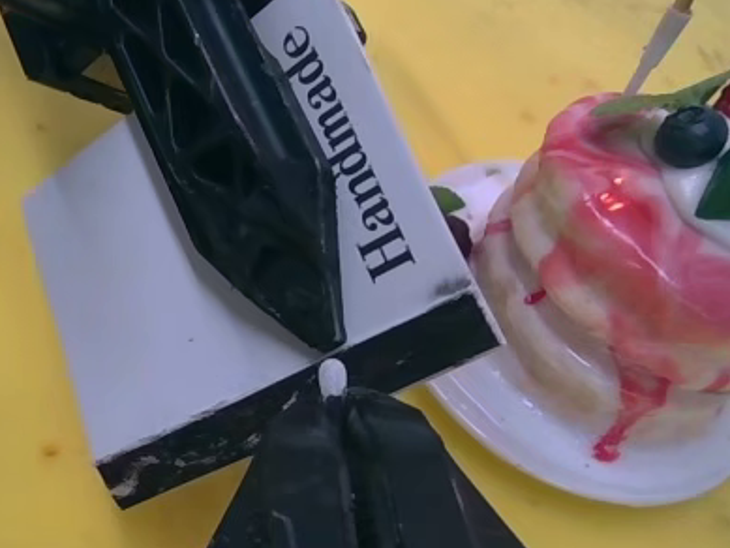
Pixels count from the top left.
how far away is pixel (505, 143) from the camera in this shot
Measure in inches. approx. 11.2 in
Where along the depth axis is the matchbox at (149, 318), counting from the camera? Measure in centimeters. approx. 13.8 cm
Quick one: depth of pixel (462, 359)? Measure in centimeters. approx. 12.4 cm
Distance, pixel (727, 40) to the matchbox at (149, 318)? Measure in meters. approx. 0.362 m
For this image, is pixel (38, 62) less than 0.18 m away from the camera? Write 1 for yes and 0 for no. 1
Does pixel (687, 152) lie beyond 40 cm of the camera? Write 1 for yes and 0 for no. 0
